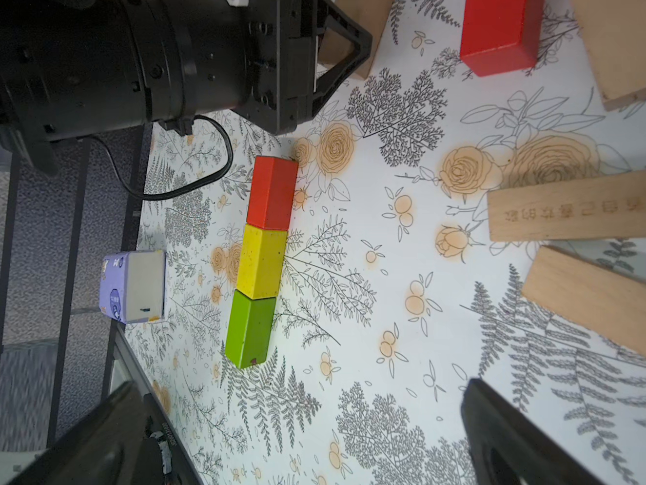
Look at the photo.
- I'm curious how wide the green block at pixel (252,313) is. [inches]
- Looks like 1.6in.
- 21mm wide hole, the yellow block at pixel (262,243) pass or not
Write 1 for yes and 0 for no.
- 0
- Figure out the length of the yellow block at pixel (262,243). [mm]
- It measures roughly 59mm.
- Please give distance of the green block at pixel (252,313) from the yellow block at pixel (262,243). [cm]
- About 6.0cm, straight-line.
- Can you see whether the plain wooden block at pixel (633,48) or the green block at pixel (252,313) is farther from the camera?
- The green block lies farther out.
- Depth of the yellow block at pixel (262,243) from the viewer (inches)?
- Maybe 11.4in.
